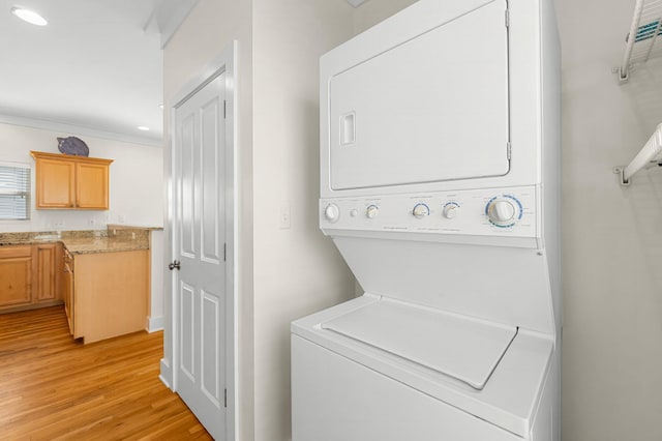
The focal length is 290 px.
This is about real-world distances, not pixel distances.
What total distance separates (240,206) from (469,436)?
1.24 metres

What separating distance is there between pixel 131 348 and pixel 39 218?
3290mm

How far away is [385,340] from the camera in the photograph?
94cm

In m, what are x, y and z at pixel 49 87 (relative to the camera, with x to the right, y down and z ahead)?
(-3.23, -1.52, 3.36)

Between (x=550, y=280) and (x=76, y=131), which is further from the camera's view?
(x=76, y=131)

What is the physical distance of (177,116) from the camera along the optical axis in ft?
7.07

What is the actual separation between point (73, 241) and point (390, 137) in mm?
5253

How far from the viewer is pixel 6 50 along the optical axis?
8.51 feet

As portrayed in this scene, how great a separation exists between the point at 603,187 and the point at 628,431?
866 millimetres

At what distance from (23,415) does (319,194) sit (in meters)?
2.42

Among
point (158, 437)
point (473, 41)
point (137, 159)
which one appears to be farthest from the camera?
point (137, 159)

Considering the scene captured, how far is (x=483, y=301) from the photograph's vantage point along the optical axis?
1.00m

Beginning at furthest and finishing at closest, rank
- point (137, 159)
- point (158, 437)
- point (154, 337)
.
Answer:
point (137, 159), point (154, 337), point (158, 437)

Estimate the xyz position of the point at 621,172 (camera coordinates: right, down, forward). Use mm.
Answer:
(1028, -170, 1040)

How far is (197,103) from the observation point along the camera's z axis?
6.17 feet

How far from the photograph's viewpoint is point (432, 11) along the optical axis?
0.88 m

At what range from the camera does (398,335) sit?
968 millimetres

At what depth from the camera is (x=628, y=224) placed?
3.40ft

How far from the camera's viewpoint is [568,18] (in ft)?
3.76

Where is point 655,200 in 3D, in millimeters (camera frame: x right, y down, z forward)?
(1099, -68, 995)

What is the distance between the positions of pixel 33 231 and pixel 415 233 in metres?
6.01

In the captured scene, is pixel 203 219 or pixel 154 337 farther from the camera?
pixel 154 337

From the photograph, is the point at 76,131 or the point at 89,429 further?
the point at 76,131
